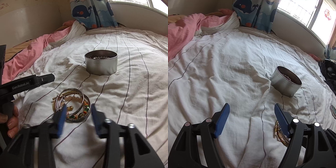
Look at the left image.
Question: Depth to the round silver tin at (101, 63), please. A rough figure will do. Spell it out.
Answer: Nineteen centimetres.

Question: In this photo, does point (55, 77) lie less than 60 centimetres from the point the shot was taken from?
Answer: Yes.

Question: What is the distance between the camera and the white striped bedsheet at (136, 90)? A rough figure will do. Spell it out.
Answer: Fifteen centimetres.

